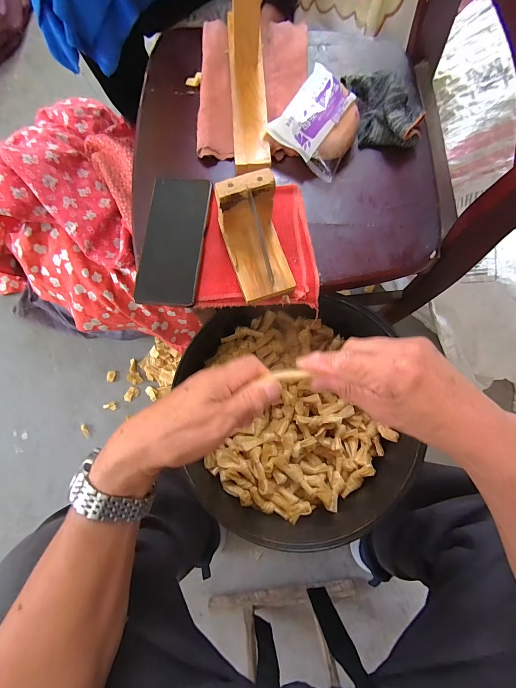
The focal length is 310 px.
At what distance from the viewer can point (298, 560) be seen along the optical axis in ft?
2.27

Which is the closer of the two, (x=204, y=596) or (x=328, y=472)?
(x=328, y=472)

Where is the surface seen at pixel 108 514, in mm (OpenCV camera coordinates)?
(-106, 121, 217)

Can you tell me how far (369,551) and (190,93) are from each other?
2.772 feet

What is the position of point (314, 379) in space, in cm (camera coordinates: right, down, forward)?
(5.0, 3.1, 26.7)

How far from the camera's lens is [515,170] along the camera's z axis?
0.908ft

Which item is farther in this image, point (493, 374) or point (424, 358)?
point (493, 374)

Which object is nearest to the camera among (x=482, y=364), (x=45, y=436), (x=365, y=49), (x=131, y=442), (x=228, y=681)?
(x=131, y=442)

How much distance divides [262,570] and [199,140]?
82.7cm

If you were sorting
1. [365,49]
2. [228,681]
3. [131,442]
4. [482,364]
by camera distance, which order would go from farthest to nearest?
[482,364] → [365,49] → [228,681] → [131,442]

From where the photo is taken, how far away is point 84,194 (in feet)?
1.95

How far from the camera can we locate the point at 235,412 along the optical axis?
24.1 cm

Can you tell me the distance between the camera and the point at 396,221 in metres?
0.39

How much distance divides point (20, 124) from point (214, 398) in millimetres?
1262

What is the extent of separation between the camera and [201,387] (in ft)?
0.81

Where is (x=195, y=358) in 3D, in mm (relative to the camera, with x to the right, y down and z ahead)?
(-87, 21, 429)

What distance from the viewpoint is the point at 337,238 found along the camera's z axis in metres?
0.38

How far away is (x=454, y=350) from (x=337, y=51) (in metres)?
0.53

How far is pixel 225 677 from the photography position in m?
0.33

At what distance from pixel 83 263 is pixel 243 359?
0.48m

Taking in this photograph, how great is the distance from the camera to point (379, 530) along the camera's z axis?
56.6cm

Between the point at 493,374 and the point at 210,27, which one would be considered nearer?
the point at 210,27

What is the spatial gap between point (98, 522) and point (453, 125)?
73.8 cm
